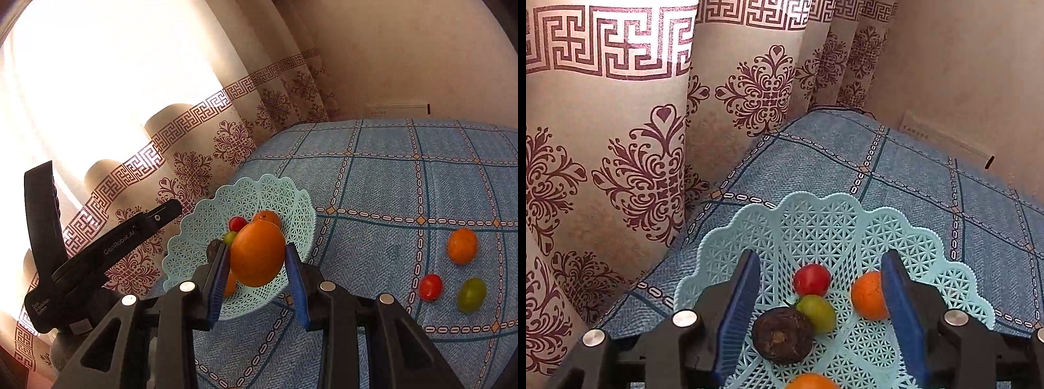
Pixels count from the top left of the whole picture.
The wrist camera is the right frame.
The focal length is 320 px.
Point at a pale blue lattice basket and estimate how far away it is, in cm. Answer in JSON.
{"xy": [925, 248], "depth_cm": 25.7}
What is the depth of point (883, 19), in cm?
75.3
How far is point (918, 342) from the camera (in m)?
0.072
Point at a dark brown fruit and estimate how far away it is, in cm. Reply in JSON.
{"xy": [783, 335], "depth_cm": 18.6}
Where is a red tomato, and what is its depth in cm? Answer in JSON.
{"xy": [812, 279], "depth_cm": 22.8}
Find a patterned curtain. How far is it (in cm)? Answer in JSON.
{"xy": [563, 149], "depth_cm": 20.8}
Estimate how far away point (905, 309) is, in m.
0.087
